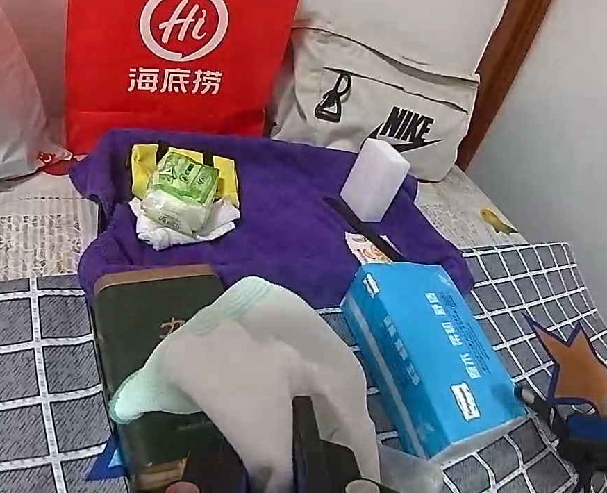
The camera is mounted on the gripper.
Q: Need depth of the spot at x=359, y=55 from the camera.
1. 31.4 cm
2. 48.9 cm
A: 2.
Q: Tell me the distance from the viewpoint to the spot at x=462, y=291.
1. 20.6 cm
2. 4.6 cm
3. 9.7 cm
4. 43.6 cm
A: 4.
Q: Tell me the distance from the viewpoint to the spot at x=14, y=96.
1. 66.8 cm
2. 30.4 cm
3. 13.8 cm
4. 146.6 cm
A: 2.
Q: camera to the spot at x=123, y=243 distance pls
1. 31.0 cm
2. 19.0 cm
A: 1.
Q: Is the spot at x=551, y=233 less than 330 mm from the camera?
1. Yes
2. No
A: 2.
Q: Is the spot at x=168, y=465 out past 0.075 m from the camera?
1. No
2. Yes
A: 2.
